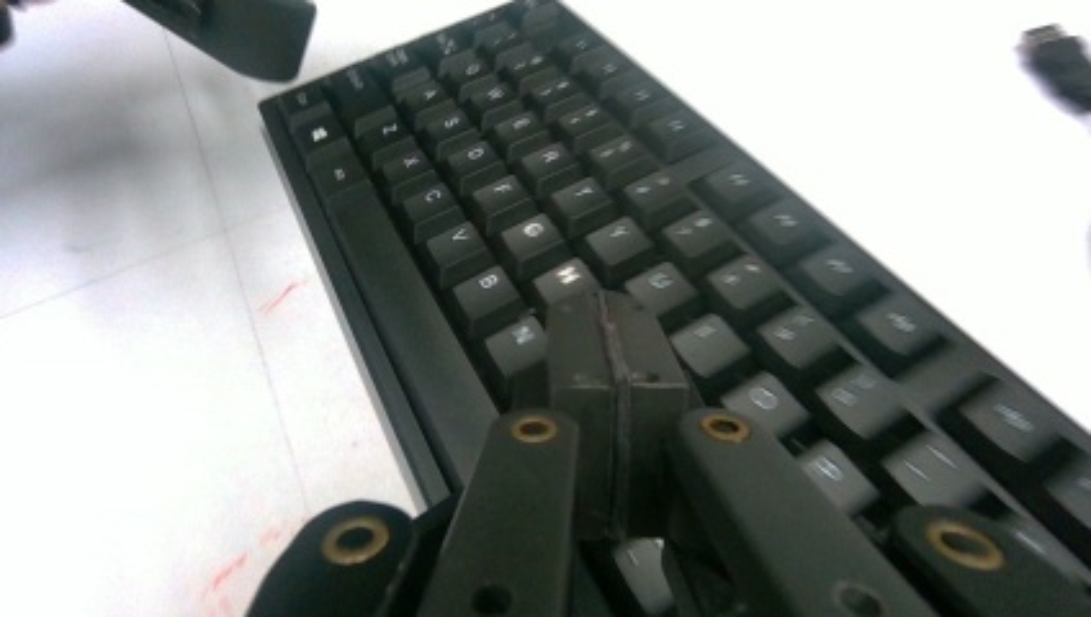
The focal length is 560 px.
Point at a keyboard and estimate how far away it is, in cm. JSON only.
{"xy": [513, 181], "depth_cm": 16.6}
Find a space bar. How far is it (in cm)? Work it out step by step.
Location: (449, 397)
Endpoints: (387, 347), (445, 318)
Apparent size = √((445 − 387)² + (347 − 318)²) = 65 px
Actual size ≈ 1.6 cm
Depth = focal length × actual size ÷ apparent size = 560 × 1.6 ÷ 65 = 13.8 cm
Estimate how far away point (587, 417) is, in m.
0.08
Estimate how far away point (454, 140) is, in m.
0.18
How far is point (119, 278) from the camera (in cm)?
18.0
